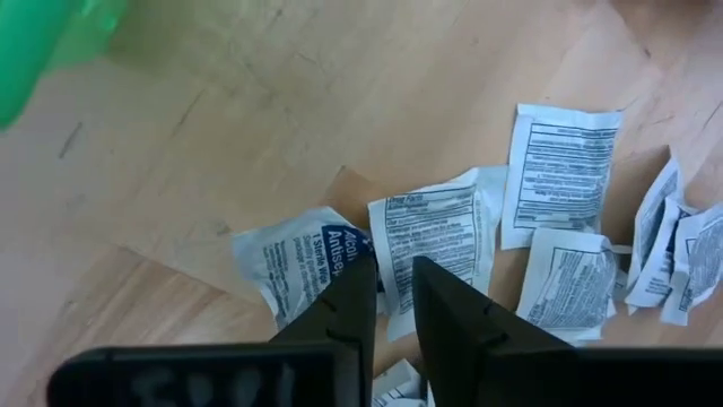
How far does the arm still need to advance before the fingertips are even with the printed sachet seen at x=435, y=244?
1.1 centimetres

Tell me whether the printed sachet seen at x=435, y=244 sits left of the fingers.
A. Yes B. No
B

